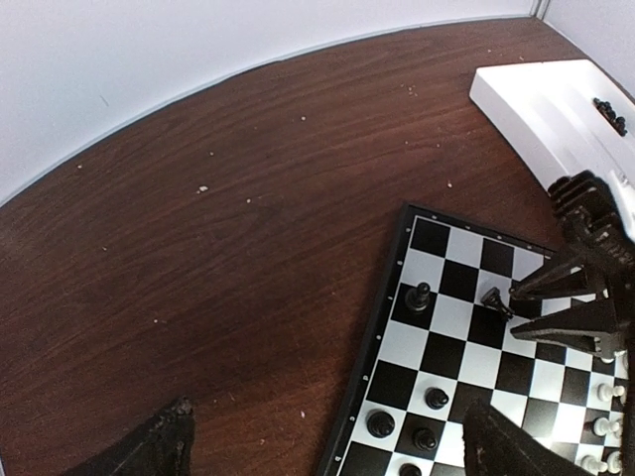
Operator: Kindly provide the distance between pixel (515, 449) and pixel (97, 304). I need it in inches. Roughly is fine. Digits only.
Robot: 14
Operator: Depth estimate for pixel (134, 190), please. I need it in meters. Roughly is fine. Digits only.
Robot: 0.33
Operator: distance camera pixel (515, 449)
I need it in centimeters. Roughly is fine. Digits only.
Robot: 6
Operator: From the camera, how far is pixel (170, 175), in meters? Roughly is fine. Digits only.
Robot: 0.34
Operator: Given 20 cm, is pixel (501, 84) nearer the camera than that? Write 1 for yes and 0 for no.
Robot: 0
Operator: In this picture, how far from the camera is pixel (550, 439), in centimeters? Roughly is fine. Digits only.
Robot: 19
